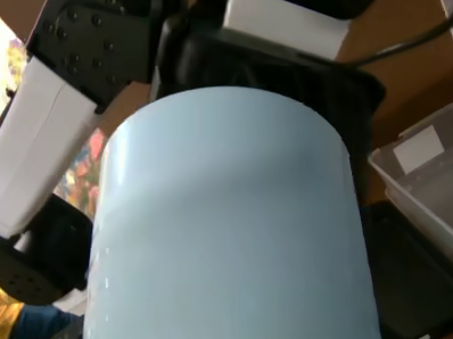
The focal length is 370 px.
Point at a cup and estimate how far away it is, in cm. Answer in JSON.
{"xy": [227, 244], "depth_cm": 6.8}
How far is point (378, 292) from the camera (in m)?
0.58
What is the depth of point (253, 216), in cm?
7.0
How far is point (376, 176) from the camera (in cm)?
78.1
